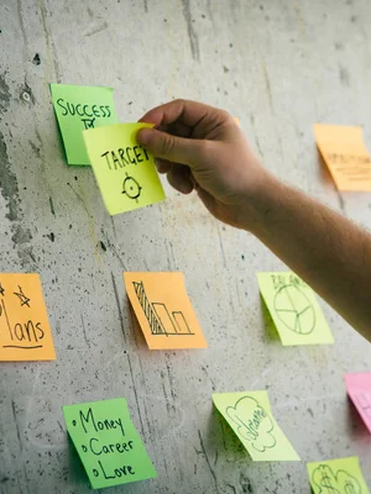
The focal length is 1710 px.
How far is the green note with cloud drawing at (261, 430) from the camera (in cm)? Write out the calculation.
Edges: (212, 394), (300, 460)
Physical size ~ 10.6 cm
Size in the image = sqrt((300 - 212)**2 + (460 - 394)**2) = 110 px
Depth = focal length * physical size / size in the image = 1710 * 10.6 / 110 = 164.8 cm
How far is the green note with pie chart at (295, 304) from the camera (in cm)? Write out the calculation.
Edges: (257, 273), (333, 342)
Physical size ~ 10.5 cm
Size in the image = sqrt((333 - 257)**2 + (342 - 273)**2) = 103 px
Depth = focal length * physical size / size in the image = 1710 * 10.5 / 103 = 174.3 cm
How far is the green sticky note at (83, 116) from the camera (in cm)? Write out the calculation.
Edges: (83, 85), (83, 166)
Physical size ~ 7.7 cm
Size in the image = 166 - 85 = 81 px
Depth = focal length * physical size / size in the image = 1710 * 7.7 / 81 = 162.6 cm
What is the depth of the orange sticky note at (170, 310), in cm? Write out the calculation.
Edges: (123, 273), (206, 346)
Physical size ~ 10.6 cm
Size in the image = sqrt((206 - 123)**2 + (346 - 273)**2) = 111 px
Depth = focal length * physical size / size in the image = 1710 * 10.6 / 111 = 163.3 cm
